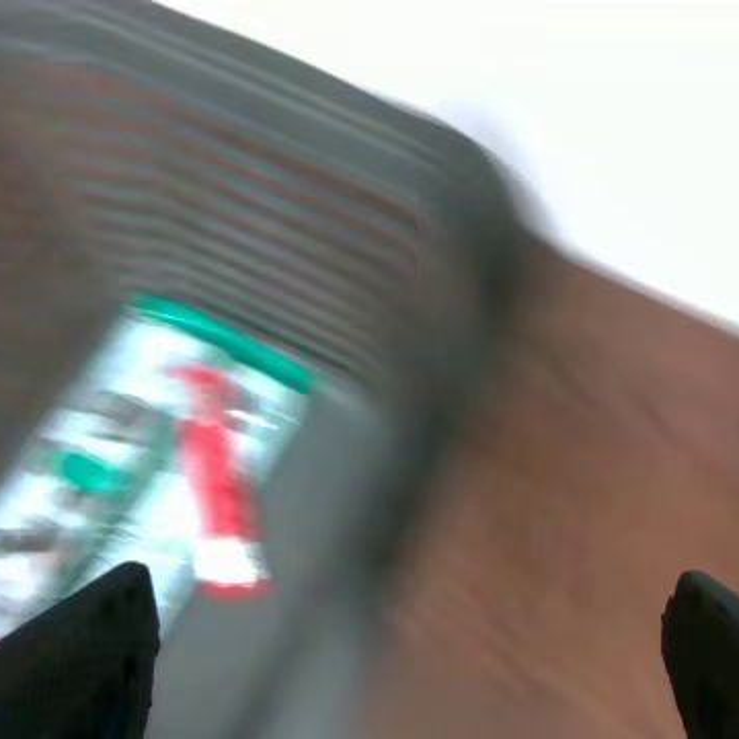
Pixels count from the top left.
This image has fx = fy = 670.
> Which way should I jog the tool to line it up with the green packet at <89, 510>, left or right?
Left.
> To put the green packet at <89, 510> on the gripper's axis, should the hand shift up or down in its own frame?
Down.
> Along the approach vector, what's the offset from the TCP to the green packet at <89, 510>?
27.7 cm.
